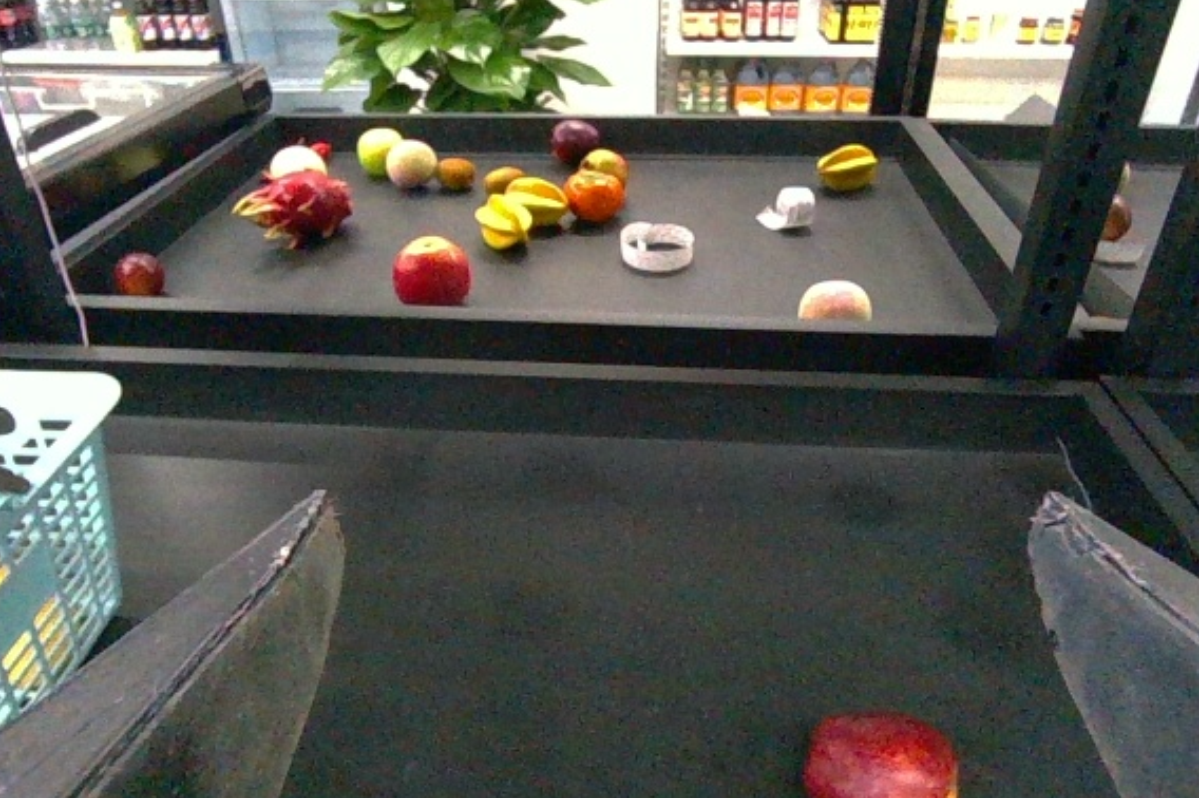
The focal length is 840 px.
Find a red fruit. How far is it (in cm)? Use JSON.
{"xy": [302, 205], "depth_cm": 119.1}
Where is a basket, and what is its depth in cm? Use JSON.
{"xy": [20, 577], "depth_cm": 51.5}
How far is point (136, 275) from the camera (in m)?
1.035
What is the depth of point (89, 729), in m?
0.065
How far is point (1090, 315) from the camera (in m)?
0.905
